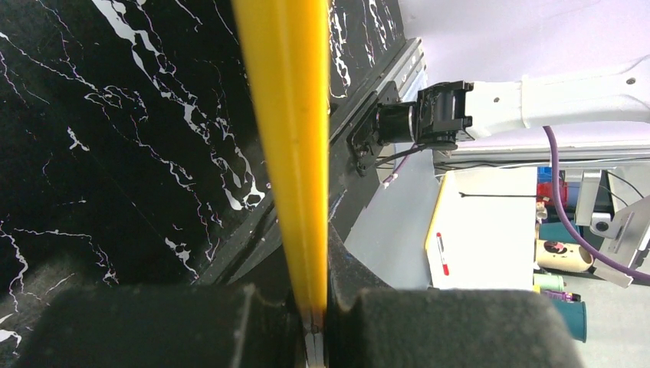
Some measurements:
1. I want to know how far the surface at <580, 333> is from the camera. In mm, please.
The camera is 2036 mm from the surface at <580, 333>.
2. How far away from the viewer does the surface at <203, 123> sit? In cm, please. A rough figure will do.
It's roughly 27 cm from the lens.
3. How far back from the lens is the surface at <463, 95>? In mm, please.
I'd estimate 426 mm.
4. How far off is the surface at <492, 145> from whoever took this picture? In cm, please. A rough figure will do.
I'd estimate 76 cm.
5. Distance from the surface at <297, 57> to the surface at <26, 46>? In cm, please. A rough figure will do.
About 22 cm.
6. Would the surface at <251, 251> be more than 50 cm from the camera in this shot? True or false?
False
